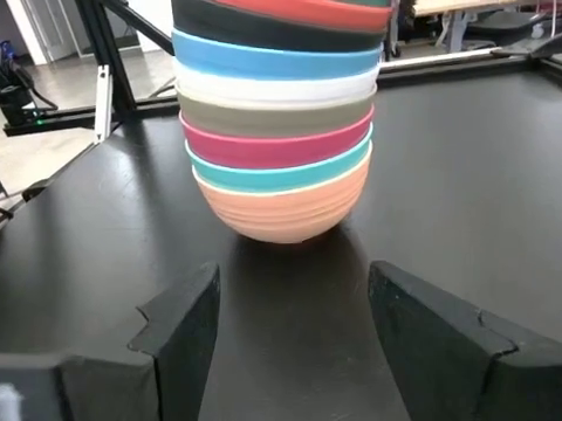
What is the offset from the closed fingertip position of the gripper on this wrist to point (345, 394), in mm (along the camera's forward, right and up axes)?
(99, 32, -82)

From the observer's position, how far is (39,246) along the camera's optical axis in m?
0.368

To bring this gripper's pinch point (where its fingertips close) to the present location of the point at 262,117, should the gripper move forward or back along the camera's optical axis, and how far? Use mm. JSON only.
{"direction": "forward", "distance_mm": 120}

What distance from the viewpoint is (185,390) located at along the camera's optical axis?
0.238ft

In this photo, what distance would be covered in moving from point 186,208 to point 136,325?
33.7cm

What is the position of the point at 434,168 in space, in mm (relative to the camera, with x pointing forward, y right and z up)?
(397, 156, 42)

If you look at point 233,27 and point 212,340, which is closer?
point 212,340

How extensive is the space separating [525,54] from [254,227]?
0.585 meters

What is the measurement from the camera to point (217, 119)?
9.34 inches

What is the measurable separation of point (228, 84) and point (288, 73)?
0.118 feet

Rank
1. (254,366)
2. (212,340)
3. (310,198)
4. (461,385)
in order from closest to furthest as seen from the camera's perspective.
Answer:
1. (461,385)
2. (212,340)
3. (254,366)
4. (310,198)

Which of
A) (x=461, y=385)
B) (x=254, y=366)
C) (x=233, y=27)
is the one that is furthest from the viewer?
(x=254, y=366)

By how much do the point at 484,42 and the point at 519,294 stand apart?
2551 millimetres

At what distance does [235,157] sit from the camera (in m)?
0.247

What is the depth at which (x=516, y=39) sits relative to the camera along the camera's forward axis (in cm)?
235.2

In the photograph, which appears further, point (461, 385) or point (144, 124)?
point (144, 124)

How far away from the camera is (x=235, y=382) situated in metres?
0.221

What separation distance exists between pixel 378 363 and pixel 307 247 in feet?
0.384

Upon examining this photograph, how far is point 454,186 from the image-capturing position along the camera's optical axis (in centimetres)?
36.5

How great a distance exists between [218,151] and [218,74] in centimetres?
5.0

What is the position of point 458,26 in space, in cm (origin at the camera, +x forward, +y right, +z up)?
(210.3, 95.3, 99.5)

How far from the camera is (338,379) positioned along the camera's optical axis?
21.6cm

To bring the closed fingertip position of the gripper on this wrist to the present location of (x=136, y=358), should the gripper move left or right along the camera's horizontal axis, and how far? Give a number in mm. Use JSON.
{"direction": "left", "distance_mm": 24}

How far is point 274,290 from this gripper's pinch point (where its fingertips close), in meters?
0.176

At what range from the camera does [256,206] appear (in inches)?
10.39

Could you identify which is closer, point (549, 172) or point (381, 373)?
point (381, 373)

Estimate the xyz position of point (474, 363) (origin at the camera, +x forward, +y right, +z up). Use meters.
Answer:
(0.064, 0.032, -0.025)
